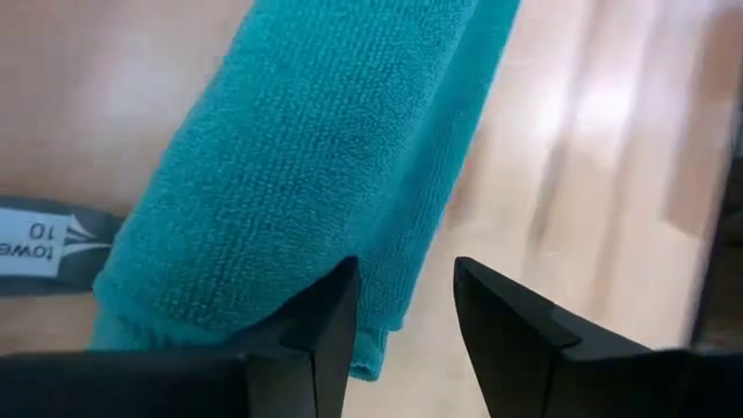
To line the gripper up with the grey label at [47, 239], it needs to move 8.8 cm to the left.
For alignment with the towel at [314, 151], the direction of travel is left.
